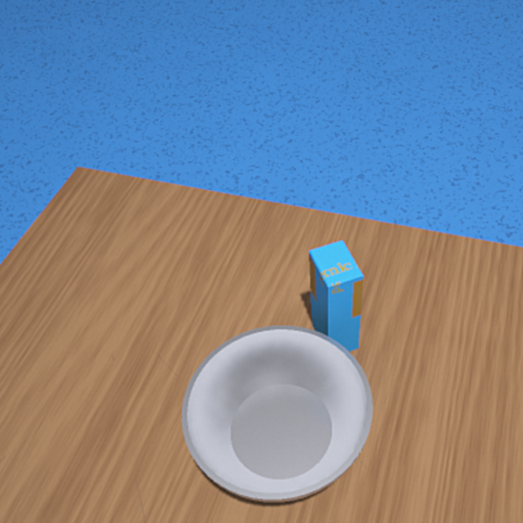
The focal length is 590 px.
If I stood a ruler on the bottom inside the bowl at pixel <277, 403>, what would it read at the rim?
31 mm

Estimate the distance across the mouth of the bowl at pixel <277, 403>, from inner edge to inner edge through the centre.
94 mm

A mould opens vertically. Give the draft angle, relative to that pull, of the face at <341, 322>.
0 deg

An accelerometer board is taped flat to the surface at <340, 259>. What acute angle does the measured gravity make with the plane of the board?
90 deg

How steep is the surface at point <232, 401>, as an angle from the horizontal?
44 deg

